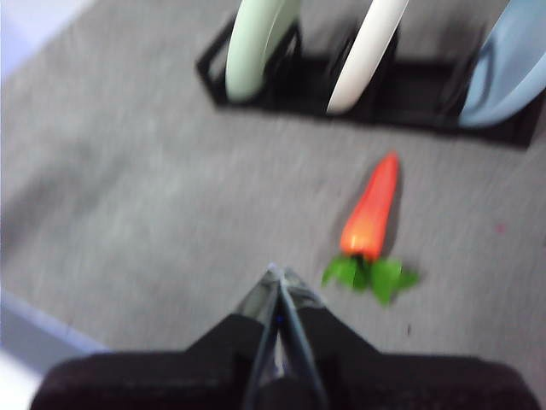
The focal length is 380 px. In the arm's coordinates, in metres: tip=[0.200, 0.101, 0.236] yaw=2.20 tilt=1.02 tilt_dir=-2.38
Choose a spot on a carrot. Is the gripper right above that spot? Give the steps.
Carrot: at (363, 237)
Where the gripper would land: (334, 400)
Offset right in the image ≈ 0.039 m
Offset up in the image ≈ 0.127 m
Image right, in the arm's axes = (cos(yaw), sin(yaw)) = (cos(2.20), sin(2.20)) = (-0.589, 0.808)
Image up, in the arm's axes = (-sin(yaw), cos(yaw)) = (-0.808, -0.589)
Move = offset right * image right + offset up * image up = 0.039 * (-0.589, 0.808) + 0.127 * (-0.808, -0.589) = (-0.126, -0.043) m
New position = tip + move = (0.200, 0.101) + (-0.126, -0.043) = (0.074, 0.058) m
Distance to move = sqrt((-0.126)^2 + (-0.043)^2) = 0.133 m
Lined up (within 0.02 m)? 0.133 >= 0.02, so no
